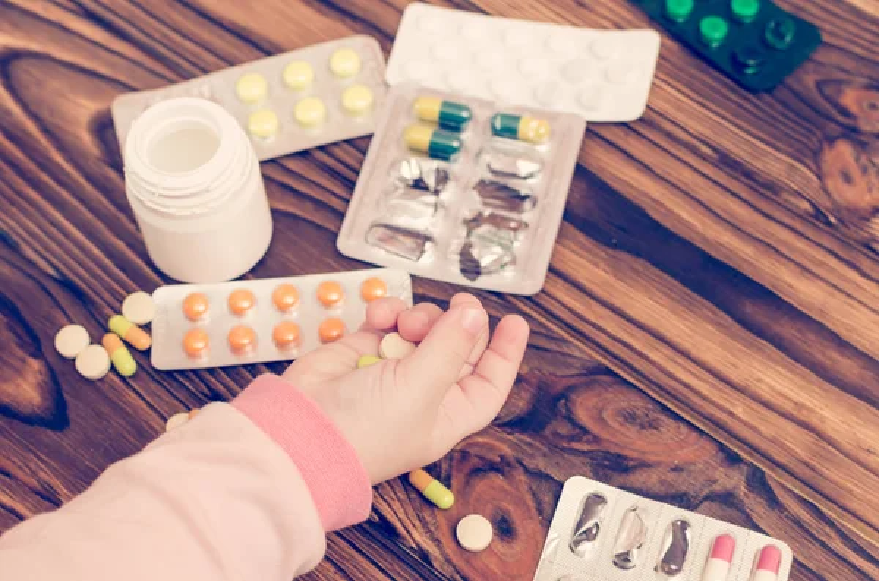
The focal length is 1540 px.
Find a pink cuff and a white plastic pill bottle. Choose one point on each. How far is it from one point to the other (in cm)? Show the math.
Pink cuff: pixel (311, 450), depth ≈ 45.0 cm
White plastic pill bottle: pixel (197, 190), depth ≈ 48.3 cm
Gap in the image plane ≈ 8.7 cm
Depth gap = 48.3 − 45.0 = 3.3 cm
Straight-line distance = √(gap in the image plane² + depth gap²) = √(8.7² + 3.3²) = 9.3 cm
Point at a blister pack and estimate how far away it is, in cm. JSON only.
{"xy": [286, 97], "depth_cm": 56.3}
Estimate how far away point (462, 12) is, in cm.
58.4
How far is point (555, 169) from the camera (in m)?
0.544
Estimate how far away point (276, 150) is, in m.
0.550
